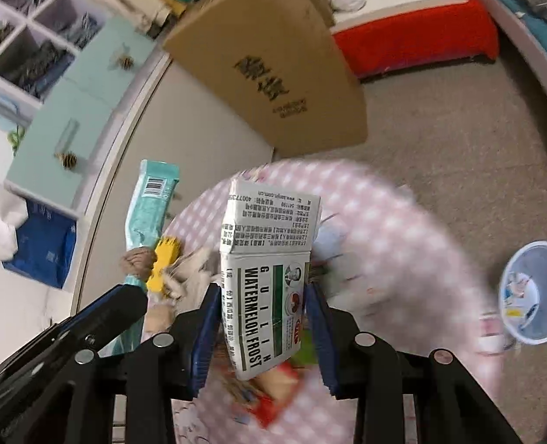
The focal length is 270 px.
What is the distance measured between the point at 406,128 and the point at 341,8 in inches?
25.07

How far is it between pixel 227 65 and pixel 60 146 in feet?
2.03

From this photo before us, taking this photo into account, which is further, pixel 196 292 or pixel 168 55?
pixel 168 55

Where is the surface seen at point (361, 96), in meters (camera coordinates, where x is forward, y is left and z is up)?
(1.154, -0.433, 0.608)

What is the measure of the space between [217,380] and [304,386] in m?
0.12

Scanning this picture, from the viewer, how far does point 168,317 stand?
1.167 ft

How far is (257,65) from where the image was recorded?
81.4 cm

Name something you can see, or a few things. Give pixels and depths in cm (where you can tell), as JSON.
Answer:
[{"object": "small lined waste bin", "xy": [538, 291]}, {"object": "pink checked cloth", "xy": [385, 233], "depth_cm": 24.0}, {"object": "white-and-green medicine carton", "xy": [267, 276], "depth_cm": 9.9}, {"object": "tall cardboard box", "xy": [285, 63], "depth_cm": 80.1}]

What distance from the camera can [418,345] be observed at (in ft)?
0.61

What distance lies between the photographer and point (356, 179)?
279 mm

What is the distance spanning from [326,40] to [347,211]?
2.945 ft

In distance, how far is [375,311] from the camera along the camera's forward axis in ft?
0.72

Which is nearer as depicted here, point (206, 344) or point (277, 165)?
point (206, 344)

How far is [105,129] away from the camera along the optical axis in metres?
0.73

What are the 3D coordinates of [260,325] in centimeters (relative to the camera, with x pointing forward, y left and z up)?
(9.8, 0.5, -4.0)

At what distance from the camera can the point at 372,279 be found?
0.23 m

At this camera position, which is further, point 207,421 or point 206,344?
point 207,421

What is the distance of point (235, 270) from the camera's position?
0.09 metres
